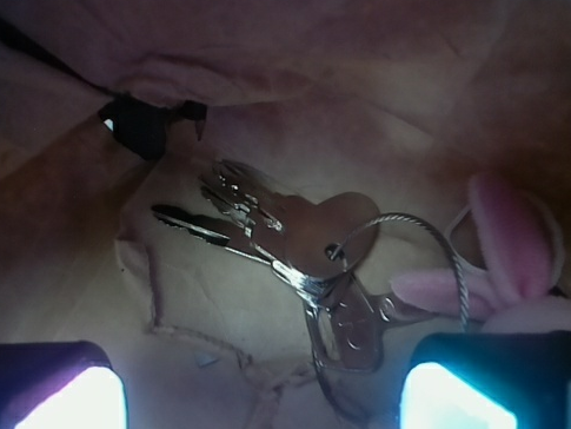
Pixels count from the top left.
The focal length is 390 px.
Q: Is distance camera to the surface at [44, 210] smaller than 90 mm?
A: nope
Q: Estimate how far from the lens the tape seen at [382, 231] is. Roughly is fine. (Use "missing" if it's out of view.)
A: missing
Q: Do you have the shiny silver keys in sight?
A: yep
